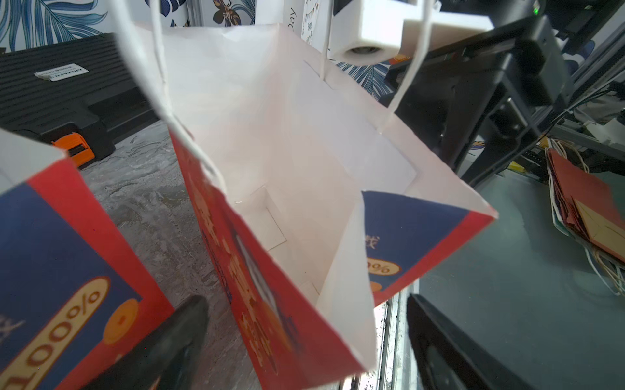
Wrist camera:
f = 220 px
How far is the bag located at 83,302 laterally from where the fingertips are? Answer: 0.101 m to the left.
